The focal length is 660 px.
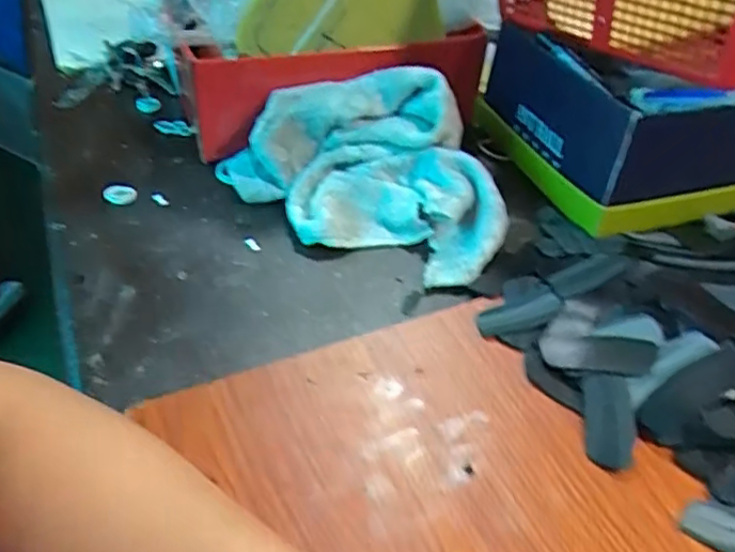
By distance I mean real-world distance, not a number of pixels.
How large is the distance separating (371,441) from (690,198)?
0.36 meters

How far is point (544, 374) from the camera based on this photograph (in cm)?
41.3

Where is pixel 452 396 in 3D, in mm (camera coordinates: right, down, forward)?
(52, 73, 398)

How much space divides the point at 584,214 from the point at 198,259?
0.31 m

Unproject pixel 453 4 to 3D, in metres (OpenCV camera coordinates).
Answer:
(0.079, -0.249, 0.602)

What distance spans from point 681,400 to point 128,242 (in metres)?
0.41

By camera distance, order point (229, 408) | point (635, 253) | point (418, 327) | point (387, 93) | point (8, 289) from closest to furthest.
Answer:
point (229, 408)
point (418, 327)
point (635, 253)
point (387, 93)
point (8, 289)

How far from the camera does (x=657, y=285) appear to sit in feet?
1.43

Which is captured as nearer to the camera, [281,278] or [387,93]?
[281,278]

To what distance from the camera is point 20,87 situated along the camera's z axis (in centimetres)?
179.8

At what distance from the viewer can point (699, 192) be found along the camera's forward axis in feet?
1.82

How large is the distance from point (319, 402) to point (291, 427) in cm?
2.6

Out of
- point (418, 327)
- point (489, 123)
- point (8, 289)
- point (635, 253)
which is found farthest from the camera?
point (8, 289)

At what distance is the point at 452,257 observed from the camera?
0.51 metres

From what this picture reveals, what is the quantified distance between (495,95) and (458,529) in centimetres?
45.8

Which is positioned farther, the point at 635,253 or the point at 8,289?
the point at 8,289

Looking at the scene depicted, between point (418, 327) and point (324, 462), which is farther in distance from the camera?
point (418, 327)

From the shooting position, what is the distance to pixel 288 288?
0.47 m

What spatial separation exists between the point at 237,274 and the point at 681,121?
0.35m

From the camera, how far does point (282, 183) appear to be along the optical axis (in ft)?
1.81

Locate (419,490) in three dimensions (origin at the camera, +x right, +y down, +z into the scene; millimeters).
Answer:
(28, 115, 352)

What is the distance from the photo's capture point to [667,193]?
53.7 centimetres

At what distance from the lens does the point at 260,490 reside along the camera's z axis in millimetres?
340
